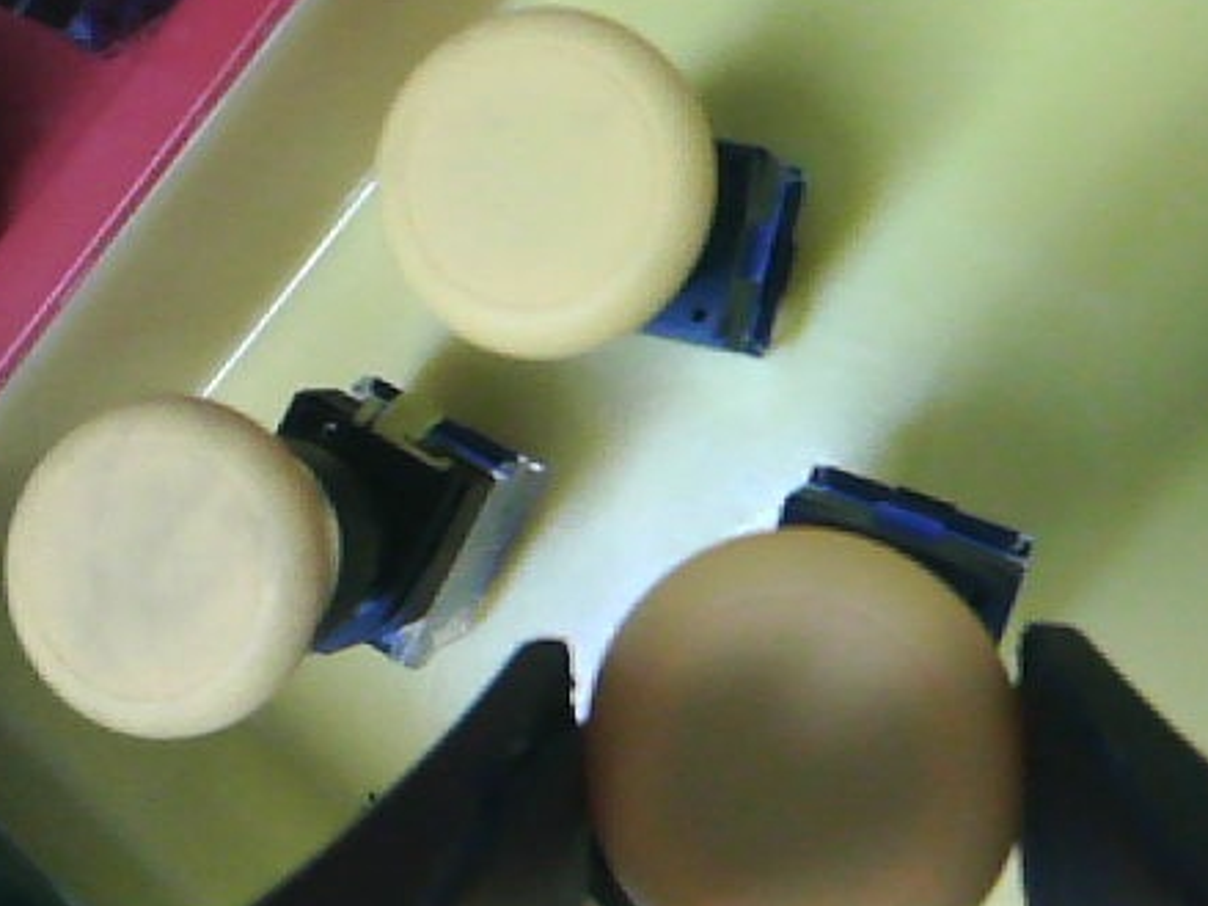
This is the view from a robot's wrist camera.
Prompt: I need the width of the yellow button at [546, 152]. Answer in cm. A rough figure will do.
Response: 4 centimetres

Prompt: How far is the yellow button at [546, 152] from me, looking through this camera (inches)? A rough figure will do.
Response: 6 inches

